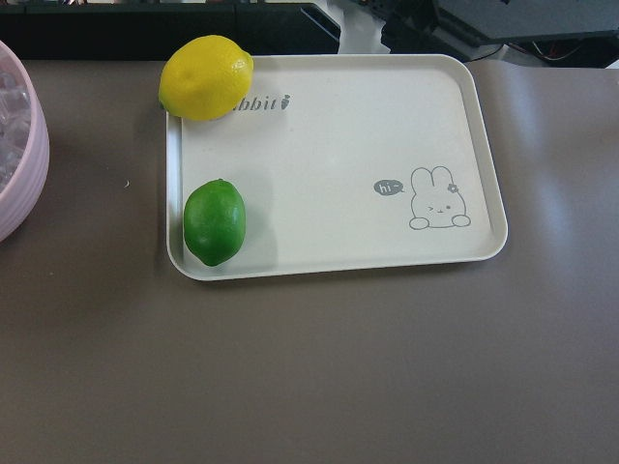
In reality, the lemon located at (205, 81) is 8.5 cm wide.
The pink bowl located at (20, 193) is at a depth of 31.1 cm.
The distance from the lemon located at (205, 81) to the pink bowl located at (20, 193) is 16.7 cm.
